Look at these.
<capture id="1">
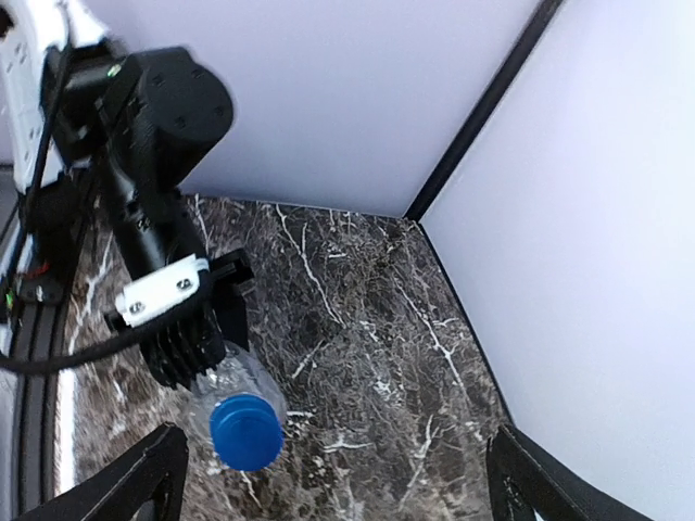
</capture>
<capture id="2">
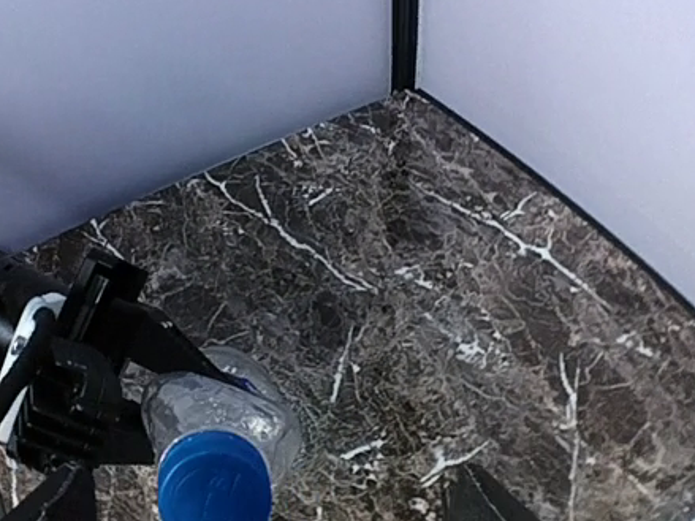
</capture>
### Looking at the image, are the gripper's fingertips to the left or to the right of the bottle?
right

